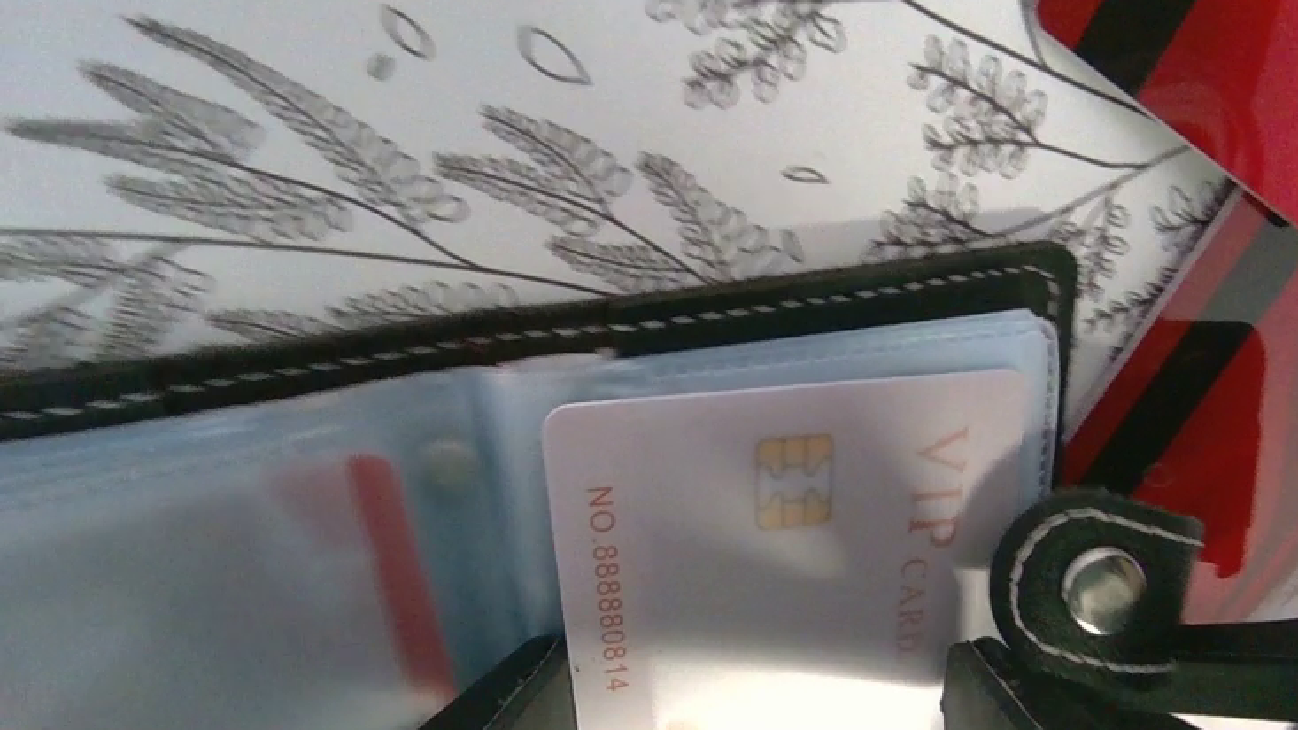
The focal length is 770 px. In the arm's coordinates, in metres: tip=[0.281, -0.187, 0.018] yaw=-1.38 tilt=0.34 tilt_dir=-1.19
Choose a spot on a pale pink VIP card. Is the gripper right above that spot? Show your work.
Pale pink VIP card: pixel (785, 516)
Spot straight below the gripper: (765, 669)
Offset right in the picture ≈ 0.002 m
Offset up in the picture ≈ 0.022 m
Picture right, in the arm's axes = (cos(yaw), sin(yaw)) = (cos(-1.38), sin(-1.38)) = (0.190, -0.982)
Picture up, in the arm's axes = (-sin(yaw), cos(yaw)) = (0.982, 0.190)
Move = offset right × picture right + offset up × picture up = 0.002 × (0.190, -0.982) + 0.022 × (0.982, 0.190) = (0.022, 0.002) m
Goal = tip + move = (0.281, -0.187) + (0.022, 0.002) = (0.303, -0.185) m
Length of the move = √(0.022² + 0.002²) = 0.022 m
Lined up (within 0.02 m)? 0.022 ≥ 0.02, so no
